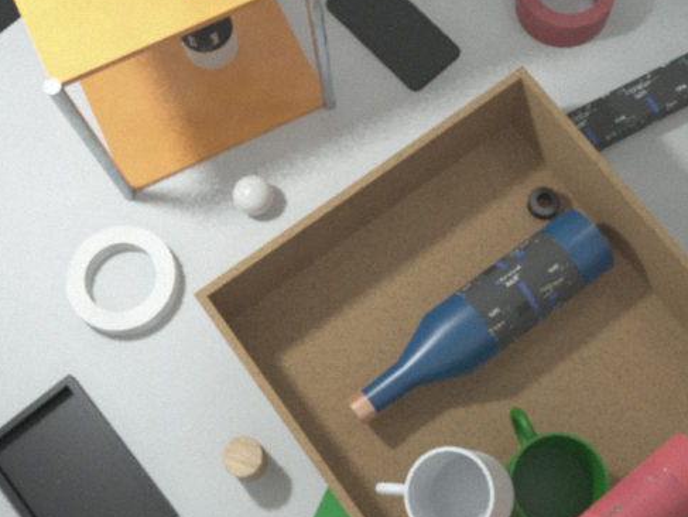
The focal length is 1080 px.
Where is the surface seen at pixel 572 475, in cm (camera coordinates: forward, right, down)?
(107.2, 22.8, 21.6)

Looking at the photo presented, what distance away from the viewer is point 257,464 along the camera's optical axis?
1.05 metres

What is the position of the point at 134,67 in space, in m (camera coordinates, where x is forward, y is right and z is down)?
(1.224, -0.236, -0.217)

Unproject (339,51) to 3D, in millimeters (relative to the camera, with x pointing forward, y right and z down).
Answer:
(1227, -5, -237)

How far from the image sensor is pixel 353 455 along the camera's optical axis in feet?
3.59

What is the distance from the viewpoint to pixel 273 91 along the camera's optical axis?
1206mm

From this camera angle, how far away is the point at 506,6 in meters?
1.23

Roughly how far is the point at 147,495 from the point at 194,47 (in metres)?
0.47

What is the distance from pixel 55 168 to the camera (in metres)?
1.20

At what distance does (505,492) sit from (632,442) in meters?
0.20

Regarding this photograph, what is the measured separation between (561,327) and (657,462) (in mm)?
209

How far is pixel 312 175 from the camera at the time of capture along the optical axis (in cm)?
118.5

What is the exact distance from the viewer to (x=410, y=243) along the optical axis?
3.785 ft

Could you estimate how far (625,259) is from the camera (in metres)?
1.14

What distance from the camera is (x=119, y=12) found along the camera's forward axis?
946 mm
